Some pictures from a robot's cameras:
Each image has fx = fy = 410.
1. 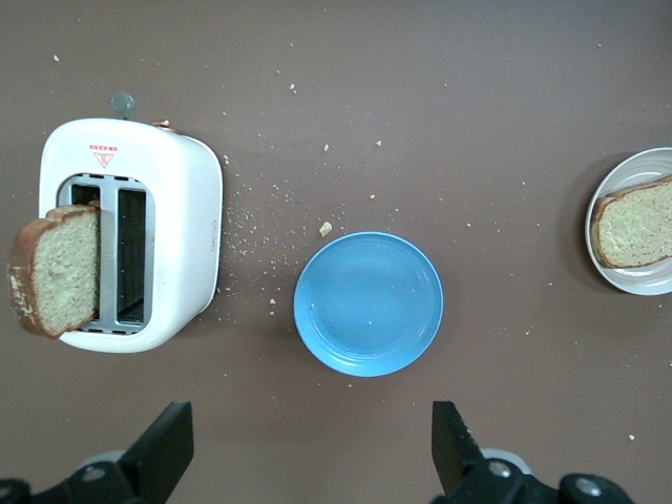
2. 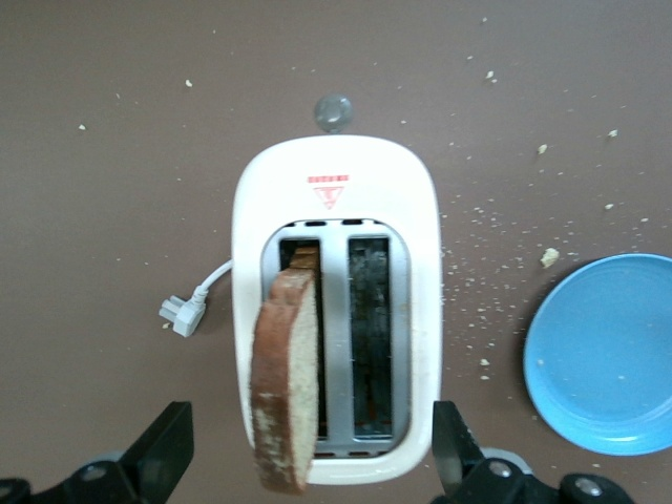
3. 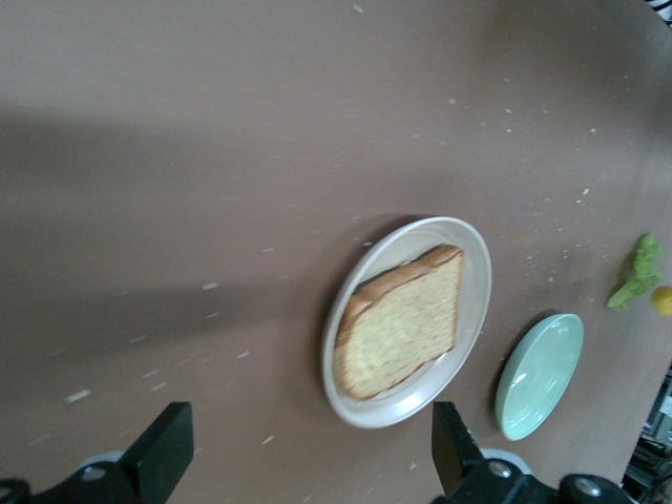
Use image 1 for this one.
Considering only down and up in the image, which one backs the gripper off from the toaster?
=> Down.
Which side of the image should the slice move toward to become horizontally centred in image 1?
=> Right.
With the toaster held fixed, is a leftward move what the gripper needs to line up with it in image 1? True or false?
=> True.
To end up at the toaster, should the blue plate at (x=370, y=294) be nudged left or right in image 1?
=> Left.
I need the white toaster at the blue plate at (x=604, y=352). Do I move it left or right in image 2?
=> Right.
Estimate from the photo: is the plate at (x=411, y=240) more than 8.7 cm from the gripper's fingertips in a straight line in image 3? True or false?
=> True.
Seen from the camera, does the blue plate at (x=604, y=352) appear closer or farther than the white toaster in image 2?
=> Farther.
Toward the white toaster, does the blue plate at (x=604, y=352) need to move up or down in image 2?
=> Up.
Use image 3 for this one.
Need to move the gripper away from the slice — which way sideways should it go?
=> Left.
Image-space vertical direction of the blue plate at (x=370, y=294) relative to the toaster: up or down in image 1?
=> Down.
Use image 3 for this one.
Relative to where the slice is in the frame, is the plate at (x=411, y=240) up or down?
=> Up.
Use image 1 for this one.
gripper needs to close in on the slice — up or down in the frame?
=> Up.
